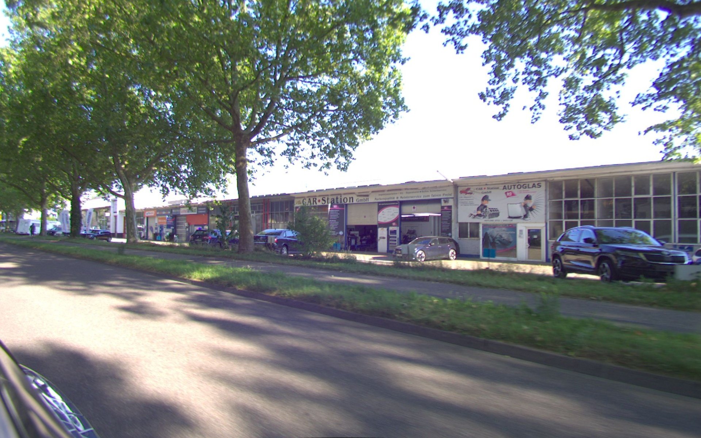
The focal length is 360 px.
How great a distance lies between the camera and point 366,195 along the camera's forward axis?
30.6 metres

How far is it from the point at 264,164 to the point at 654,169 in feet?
69.5

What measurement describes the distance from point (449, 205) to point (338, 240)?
1384 cm

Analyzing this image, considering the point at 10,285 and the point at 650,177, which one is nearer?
the point at 10,285

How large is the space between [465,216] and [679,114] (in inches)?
540

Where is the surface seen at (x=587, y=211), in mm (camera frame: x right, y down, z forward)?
(15186, -370, 22850)

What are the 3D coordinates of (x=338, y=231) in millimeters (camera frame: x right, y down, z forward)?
(-252, 532, 14829)

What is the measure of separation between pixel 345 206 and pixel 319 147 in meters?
10.6

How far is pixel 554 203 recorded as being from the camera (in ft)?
73.6

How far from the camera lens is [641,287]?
6.92 metres

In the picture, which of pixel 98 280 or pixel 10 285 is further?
pixel 98 280

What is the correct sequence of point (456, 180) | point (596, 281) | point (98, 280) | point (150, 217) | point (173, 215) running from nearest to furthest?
point (596, 281) → point (98, 280) → point (456, 180) → point (173, 215) → point (150, 217)

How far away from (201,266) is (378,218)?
20.7m

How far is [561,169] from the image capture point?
69.4 feet

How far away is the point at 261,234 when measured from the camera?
17190 mm

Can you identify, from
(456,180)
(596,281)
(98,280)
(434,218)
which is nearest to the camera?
(596,281)

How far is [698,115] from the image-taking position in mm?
10421

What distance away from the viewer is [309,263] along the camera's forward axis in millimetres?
11556

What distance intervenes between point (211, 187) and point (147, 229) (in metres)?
37.6

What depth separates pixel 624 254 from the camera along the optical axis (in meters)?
8.76

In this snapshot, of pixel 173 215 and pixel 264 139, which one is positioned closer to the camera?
pixel 264 139

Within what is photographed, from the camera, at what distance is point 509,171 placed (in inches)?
883

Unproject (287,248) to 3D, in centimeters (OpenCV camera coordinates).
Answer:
(-296, 155, 1880)
